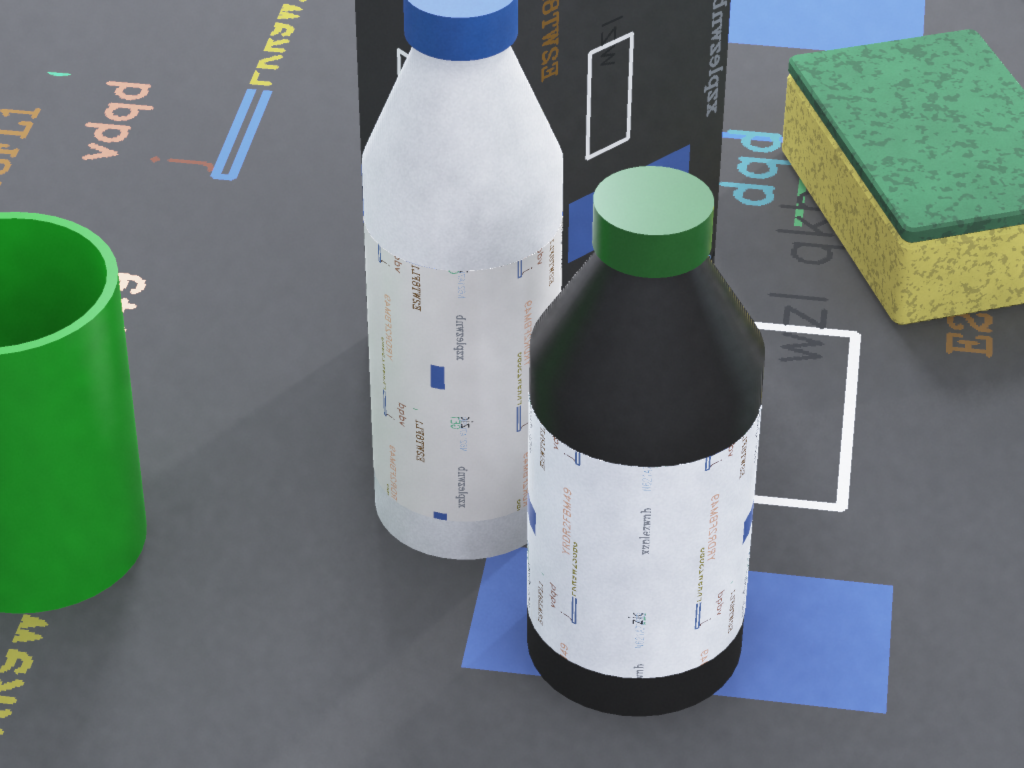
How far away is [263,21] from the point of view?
1.010 m

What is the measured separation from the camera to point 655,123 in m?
0.807

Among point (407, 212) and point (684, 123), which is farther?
point (684, 123)

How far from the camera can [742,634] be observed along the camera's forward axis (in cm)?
73.9

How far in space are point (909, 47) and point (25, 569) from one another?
370 millimetres

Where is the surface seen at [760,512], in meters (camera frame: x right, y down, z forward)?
(0.075, 0.039, 0.789)

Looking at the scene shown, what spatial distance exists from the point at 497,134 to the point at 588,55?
88 millimetres

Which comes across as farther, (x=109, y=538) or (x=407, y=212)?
(x=109, y=538)

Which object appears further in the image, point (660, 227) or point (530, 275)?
point (530, 275)

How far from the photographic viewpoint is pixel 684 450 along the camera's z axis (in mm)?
665

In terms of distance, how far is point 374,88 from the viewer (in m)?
0.790

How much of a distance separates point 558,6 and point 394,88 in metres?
0.071

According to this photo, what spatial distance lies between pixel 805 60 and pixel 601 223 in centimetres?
28.7

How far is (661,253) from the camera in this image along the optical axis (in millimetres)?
644

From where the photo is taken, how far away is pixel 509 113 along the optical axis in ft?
2.273

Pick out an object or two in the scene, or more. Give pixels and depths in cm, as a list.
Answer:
- bottle (457,279): 70.8 cm

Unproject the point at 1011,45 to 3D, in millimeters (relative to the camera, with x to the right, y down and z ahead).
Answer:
(190, -129, 998)

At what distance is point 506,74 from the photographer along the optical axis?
0.691 metres
